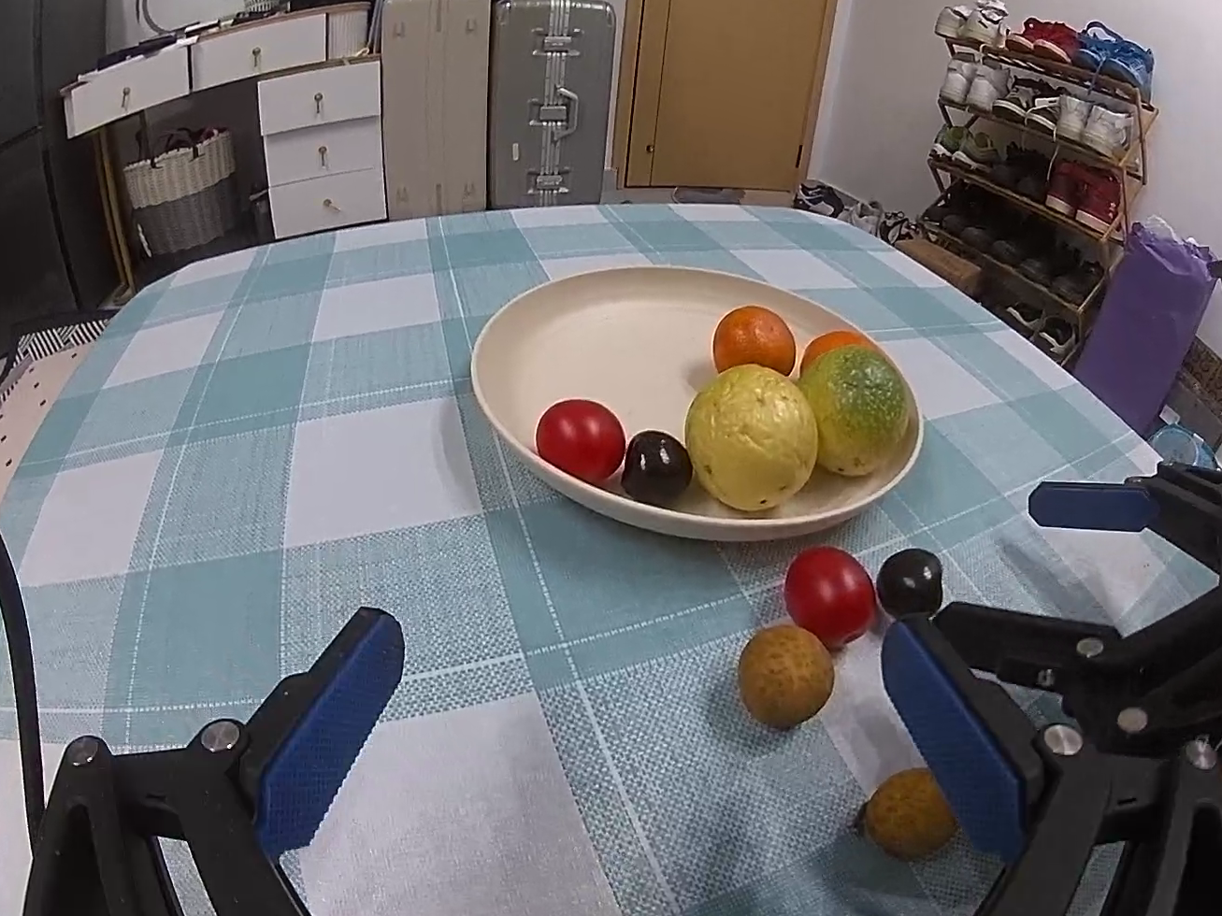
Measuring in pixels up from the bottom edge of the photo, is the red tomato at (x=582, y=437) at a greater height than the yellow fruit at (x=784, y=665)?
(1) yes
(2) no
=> (1) yes
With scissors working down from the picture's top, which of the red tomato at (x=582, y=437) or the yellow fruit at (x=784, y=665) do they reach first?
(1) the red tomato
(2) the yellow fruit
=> (1) the red tomato
